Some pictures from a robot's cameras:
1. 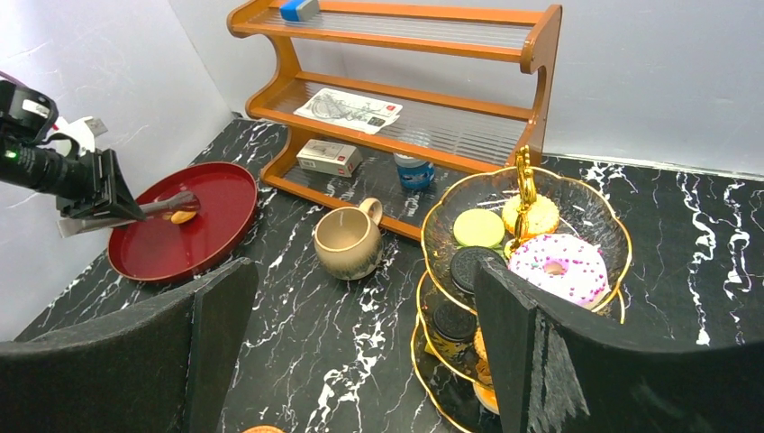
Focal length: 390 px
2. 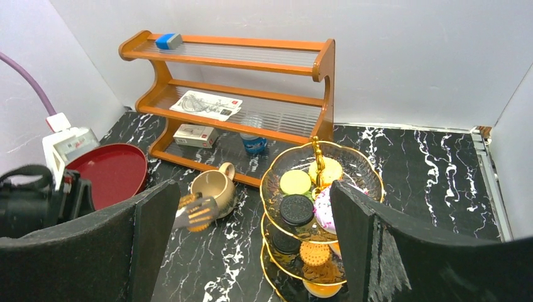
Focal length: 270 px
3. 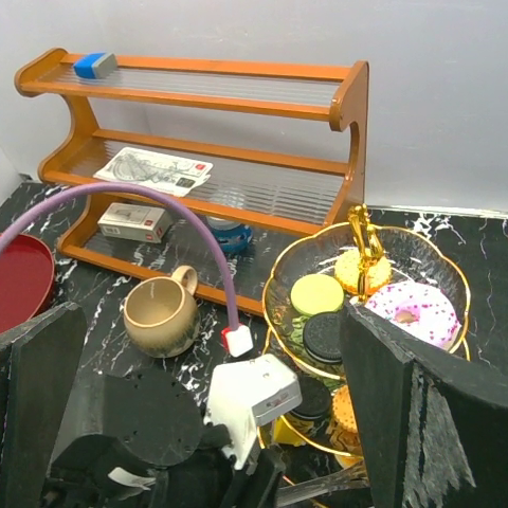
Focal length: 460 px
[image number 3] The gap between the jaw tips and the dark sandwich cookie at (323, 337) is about 23 centimetres.
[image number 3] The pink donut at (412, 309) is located 23 centimetres from the end effector's fingertips.
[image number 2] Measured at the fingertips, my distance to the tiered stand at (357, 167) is 27 centimetres.
